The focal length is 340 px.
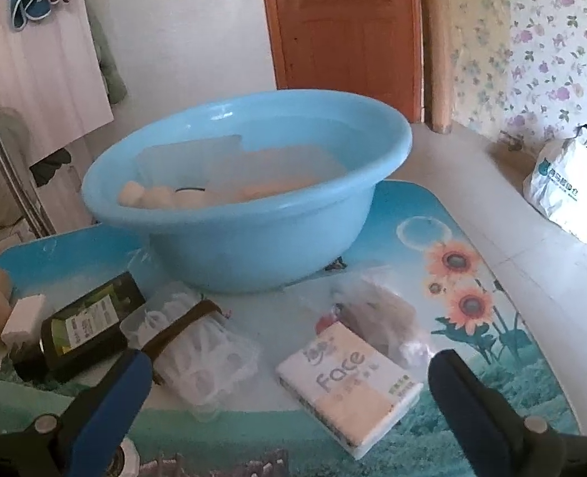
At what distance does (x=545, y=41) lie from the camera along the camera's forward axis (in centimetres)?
96.5

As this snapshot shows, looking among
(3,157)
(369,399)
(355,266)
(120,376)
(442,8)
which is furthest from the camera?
(442,8)

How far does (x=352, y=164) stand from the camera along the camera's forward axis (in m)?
0.287

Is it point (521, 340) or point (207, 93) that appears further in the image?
point (207, 93)

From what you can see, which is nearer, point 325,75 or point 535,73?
point 535,73

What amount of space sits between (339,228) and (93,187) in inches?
6.72

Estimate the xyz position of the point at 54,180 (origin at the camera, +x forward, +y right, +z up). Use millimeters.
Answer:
(910, -779, 198)

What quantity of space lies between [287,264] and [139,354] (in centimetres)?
13.0

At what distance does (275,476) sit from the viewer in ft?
0.452

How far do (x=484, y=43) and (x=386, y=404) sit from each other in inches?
70.79

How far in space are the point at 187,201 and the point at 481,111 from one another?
1.808m

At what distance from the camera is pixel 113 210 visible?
172 mm

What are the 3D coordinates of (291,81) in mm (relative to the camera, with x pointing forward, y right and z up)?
(1563, -10, 776)

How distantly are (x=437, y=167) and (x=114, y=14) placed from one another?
1.611 m

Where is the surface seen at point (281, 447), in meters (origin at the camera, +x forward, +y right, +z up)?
(0.151, -0.006, -0.106)

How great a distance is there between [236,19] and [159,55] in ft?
1.256

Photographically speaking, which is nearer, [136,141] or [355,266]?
[355,266]

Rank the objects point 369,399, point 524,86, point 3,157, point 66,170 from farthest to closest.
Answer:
point 524,86
point 66,170
point 3,157
point 369,399

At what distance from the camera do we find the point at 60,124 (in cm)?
79.6

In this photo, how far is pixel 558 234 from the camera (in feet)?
3.340

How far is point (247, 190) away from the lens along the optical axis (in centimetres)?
20.3

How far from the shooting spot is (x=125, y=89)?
129.4 centimetres

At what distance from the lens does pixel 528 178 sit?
1176 mm
